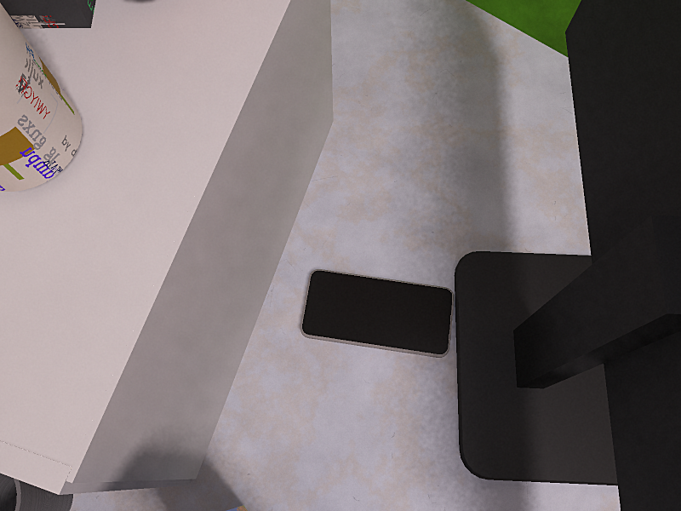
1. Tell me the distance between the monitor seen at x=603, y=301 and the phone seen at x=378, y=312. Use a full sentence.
As the crow flies, the monitor seen at x=603, y=301 to the phone seen at x=378, y=312 is 245 millimeters.
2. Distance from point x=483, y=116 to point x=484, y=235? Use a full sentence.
The segment joining point x=484, y=235 and point x=483, y=116 has a length of 148 millimeters.
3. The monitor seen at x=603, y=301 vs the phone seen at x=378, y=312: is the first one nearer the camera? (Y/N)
Y
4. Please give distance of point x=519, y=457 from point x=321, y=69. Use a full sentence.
The distance of point x=519, y=457 from point x=321, y=69 is about 397 millimeters.
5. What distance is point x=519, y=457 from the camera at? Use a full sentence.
Looking through the camera, point x=519, y=457 is about 527 millimeters away.
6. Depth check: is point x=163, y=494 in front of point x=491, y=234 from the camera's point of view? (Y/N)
Y
